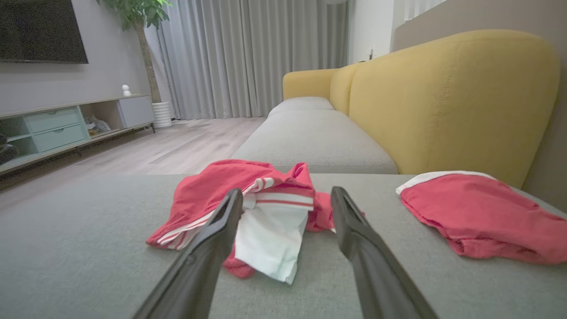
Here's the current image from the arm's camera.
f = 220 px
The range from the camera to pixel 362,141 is 0.793 m.
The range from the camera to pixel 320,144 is 0.749 m.
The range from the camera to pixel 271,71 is 3.457 m.
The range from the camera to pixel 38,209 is 0.405 m.
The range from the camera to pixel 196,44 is 3.371 m.
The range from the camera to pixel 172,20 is 3.257 m.
